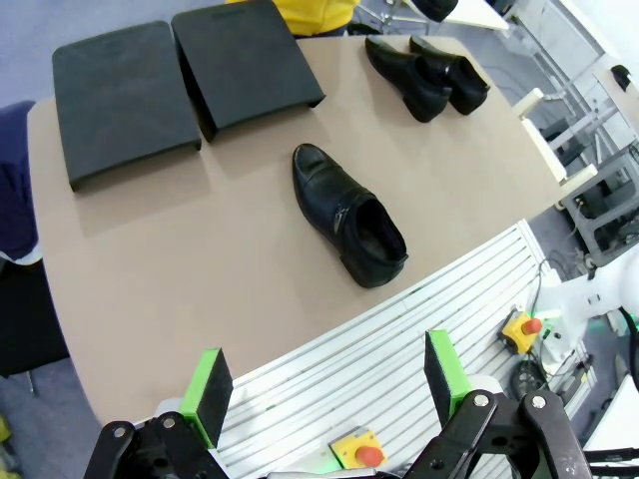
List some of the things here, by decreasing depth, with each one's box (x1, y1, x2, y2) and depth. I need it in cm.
- black leather shoe: [409, 36, 490, 115]; 78.2 cm
- black chair: [0, 102, 69, 393]; 74.8 cm
- black leather shoe: [364, 36, 451, 123]; 71.1 cm
- black leather shoe: [293, 144, 407, 288]; 55.9 cm

